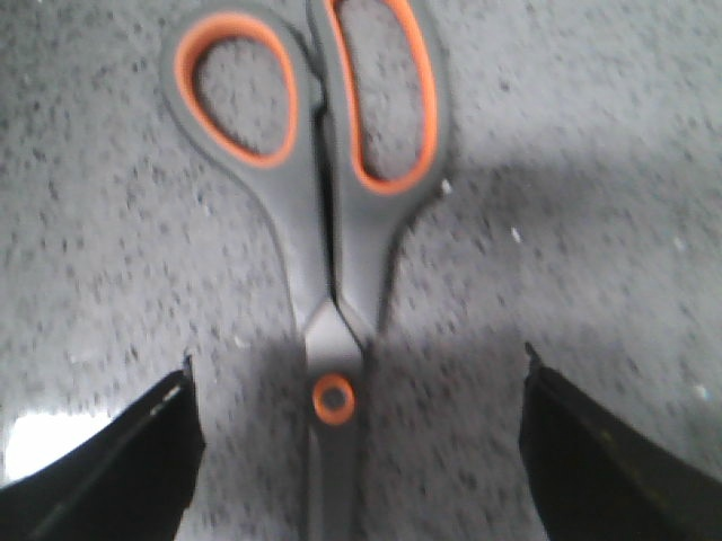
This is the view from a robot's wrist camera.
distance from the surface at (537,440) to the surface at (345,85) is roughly 10.6 centimeters
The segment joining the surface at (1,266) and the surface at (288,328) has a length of 7.9 centimeters.
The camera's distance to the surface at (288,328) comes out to 15.5 centimeters.
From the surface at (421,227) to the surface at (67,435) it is 11.1 centimeters.
